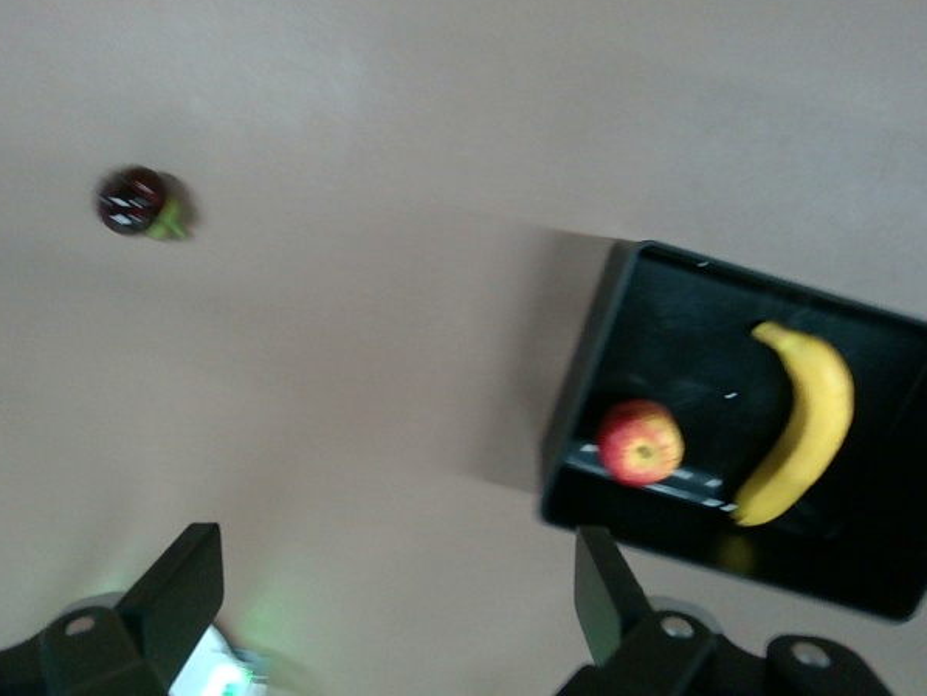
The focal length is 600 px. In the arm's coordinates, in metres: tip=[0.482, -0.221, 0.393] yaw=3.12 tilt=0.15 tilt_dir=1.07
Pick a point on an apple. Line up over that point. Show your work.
Apple: at (639, 439)
Going straight down, the gripper lands at: (455, 302)
Error right in the picture ≈ 0.154 m
Error up in the picture ≈ -0.105 m
Picture right, in the arm's axes = (cos(yaw), sin(yaw)) = (cos(3.12), sin(3.12)) = (-1.000, 0.022)
Picture up, in the arm's axes = (-sin(yaw), cos(yaw)) = (-0.022, -1.000)
Move = error right · picture right + error up · picture up = 0.154 · (-1.000, 0.022) + (-0.105) · (-0.022, -1.000) = (-0.152, 0.108) m
Target = tip + move = (0.482, -0.221) + (-0.152, 0.108) = (0.330, -0.113) m
Distance to move = √((-0.152)² + 0.108²) = 0.186 m
Lined up before the move (within 0.02 m)? 0.186 ≥ 0.02, so no
